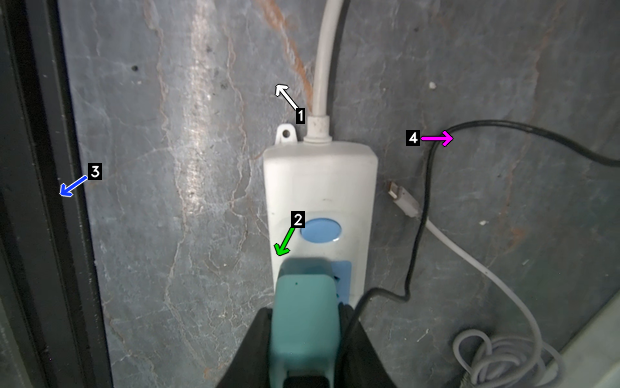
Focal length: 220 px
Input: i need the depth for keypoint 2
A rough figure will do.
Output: Approx. 11 cm.
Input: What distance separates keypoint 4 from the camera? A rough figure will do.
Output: Approx. 12 cm.
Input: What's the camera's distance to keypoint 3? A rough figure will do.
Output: Approx. 12 cm.
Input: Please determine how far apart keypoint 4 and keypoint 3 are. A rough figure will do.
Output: Approx. 22 cm.
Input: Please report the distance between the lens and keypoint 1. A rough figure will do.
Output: Approx. 11 cm.
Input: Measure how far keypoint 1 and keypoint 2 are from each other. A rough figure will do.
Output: Approx. 8 cm.
